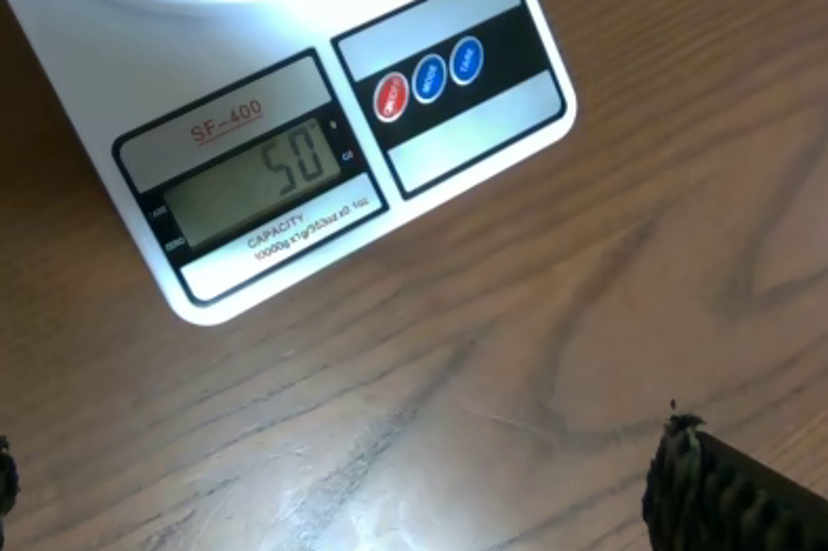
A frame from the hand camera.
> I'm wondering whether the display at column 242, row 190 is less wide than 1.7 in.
Yes
